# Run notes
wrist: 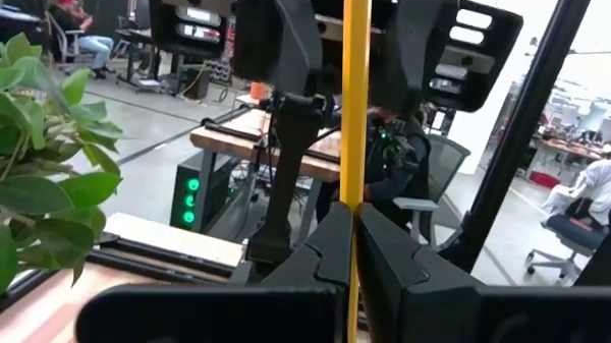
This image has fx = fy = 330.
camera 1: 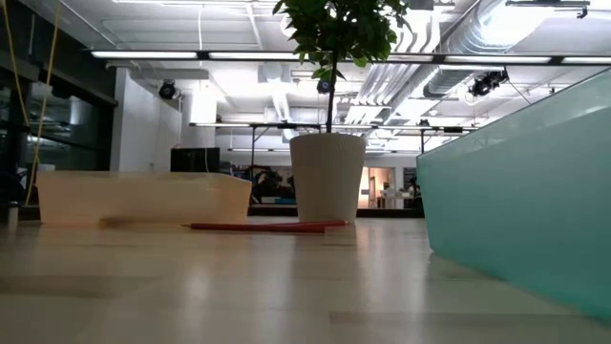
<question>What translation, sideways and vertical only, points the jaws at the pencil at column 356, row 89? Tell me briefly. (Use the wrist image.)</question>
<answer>Shift 0.2 centimetres to the left and 4.3 centimetres up.</answer>
